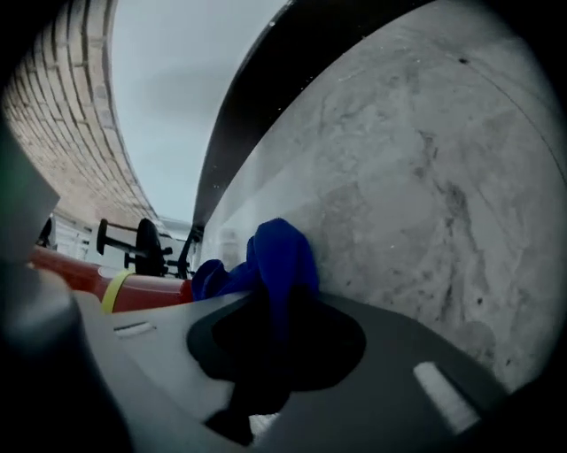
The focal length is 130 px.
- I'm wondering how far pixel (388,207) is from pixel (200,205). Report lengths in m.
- 0.66 metres
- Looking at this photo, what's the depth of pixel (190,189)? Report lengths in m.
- 0.45 metres
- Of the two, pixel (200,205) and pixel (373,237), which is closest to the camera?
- pixel (373,237)
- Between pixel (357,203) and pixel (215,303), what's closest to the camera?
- pixel (215,303)
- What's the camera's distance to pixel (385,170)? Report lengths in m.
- 0.07 metres
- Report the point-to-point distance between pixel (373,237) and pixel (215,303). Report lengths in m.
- 0.10 metres
